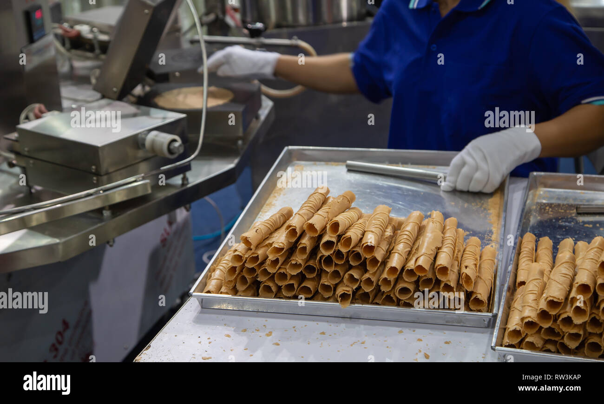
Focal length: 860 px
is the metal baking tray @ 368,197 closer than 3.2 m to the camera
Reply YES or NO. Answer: YES
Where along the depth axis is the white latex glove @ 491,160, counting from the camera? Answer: Approximately 1.69 m.
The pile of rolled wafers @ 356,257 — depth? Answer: Depth: 1.33 m.
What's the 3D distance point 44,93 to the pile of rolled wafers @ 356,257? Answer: Looks like 0.92 m.
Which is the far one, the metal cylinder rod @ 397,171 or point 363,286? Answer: It would be the metal cylinder rod @ 397,171.
